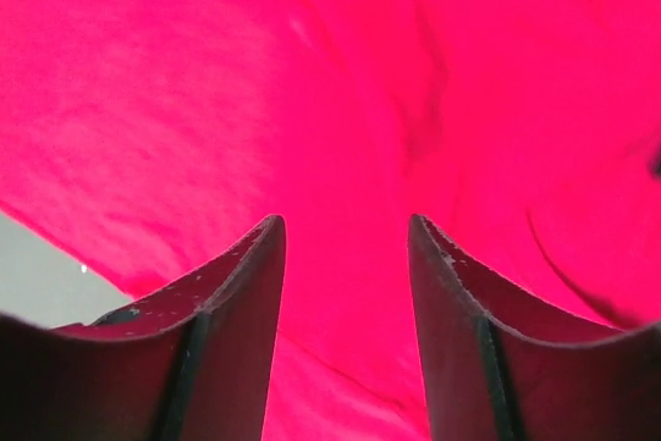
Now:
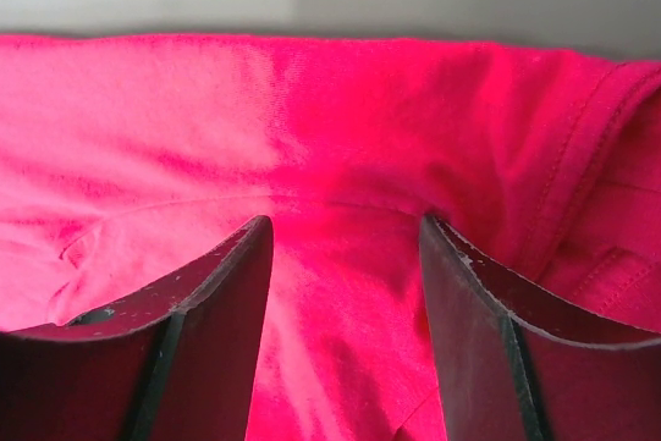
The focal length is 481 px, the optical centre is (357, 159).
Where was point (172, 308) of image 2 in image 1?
on the gripper
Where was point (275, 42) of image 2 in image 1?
out of view
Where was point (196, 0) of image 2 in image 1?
out of view
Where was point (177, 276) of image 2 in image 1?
on the gripper
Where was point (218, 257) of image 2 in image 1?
on the gripper
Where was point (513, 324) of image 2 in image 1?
on the gripper
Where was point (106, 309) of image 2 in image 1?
on the gripper
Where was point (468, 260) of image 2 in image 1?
on the gripper
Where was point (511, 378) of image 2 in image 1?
on the gripper
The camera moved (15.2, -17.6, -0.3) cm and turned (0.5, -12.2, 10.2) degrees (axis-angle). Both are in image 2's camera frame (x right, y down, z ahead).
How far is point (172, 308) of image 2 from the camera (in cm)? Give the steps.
Match in image 1: it moves with the camera, so can't triangulate
Depth by eye ~ 7.8 cm
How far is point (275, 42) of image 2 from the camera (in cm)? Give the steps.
Match in image 1: out of view, so can't triangulate
Depth by eye ~ 14.9 cm
